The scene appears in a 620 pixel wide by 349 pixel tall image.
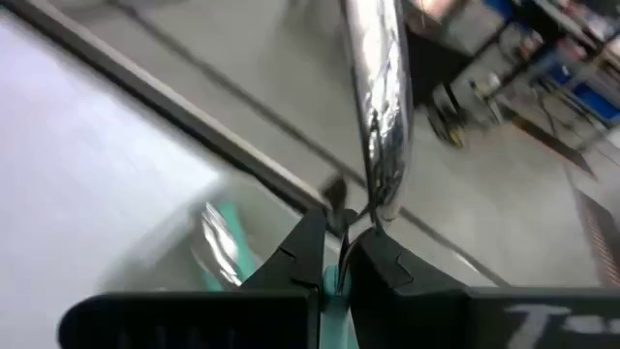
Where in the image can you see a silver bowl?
(377, 126)

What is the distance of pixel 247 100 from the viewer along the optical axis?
1751 millimetres

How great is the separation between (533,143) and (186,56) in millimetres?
3508

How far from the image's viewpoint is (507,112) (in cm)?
335.1

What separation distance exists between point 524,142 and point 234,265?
381.1 cm

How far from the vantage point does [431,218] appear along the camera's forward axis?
189.9 cm

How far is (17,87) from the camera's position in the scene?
0.309 m

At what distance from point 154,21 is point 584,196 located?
4063 millimetres

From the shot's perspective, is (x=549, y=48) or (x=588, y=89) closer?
(x=549, y=48)

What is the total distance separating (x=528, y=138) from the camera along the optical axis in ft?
11.169

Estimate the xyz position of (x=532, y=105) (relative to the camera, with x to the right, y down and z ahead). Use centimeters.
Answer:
(252.1, -77.6, 354.6)

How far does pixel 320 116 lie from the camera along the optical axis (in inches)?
77.17

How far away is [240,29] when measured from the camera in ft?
6.949

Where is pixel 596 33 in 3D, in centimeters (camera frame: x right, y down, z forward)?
(208.7, -102.1, 228.5)

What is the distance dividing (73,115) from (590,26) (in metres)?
3.177

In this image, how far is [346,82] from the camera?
92.49 inches

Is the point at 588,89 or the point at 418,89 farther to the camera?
the point at 588,89

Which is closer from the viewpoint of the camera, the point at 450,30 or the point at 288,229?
the point at 288,229
